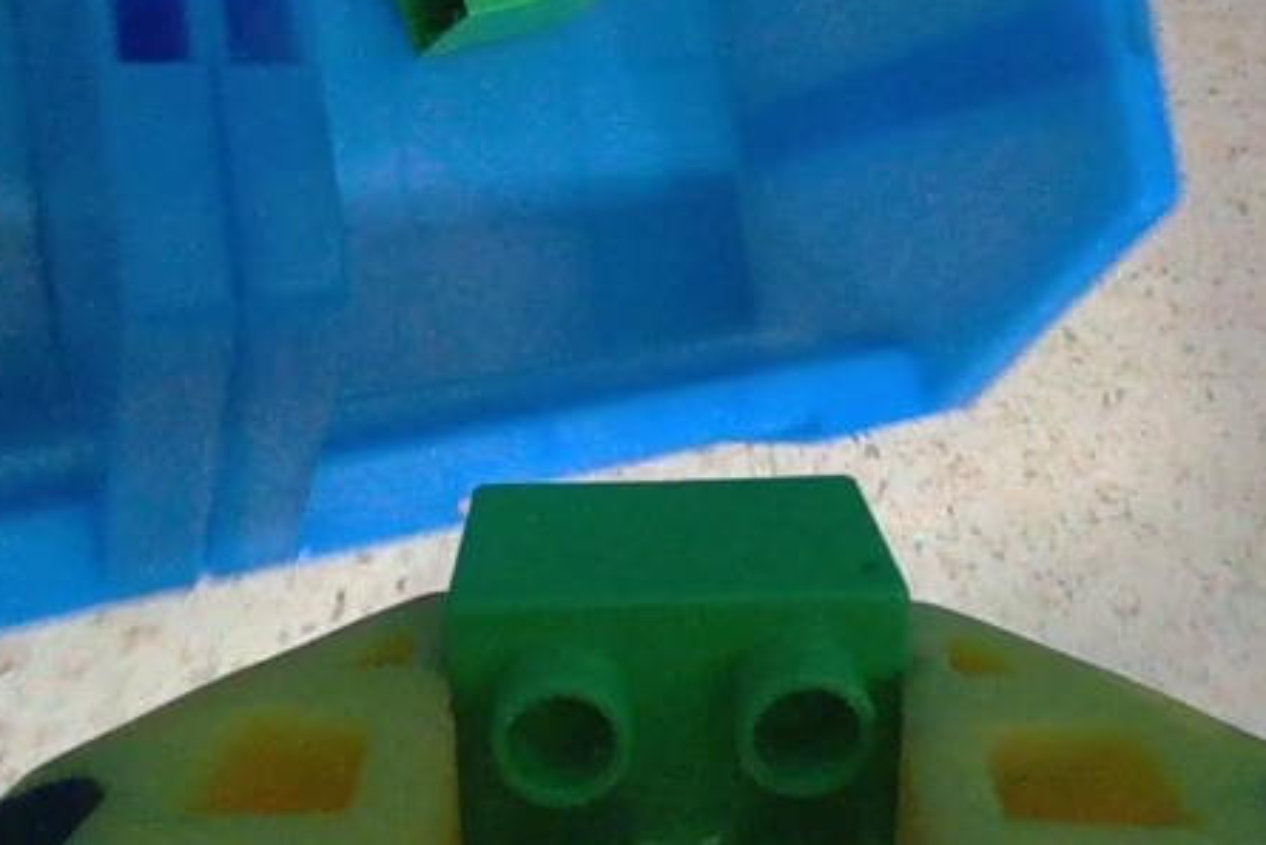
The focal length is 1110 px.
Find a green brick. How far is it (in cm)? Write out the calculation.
Pixel: (672, 658)
Opposite edges: (456, 711), (900, 711)
Span in the image = 900 - 456 = 444 px
True span ~ 3.0 cm
Distance from the camera = focal length * true span / span in the image = 1110 * 3.0 / 444 = 7.5 cm
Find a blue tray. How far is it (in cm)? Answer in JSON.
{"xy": [203, 283], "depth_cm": 10.8}
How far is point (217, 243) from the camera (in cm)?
10.9
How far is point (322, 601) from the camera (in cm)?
21.8
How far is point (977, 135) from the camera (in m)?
0.211
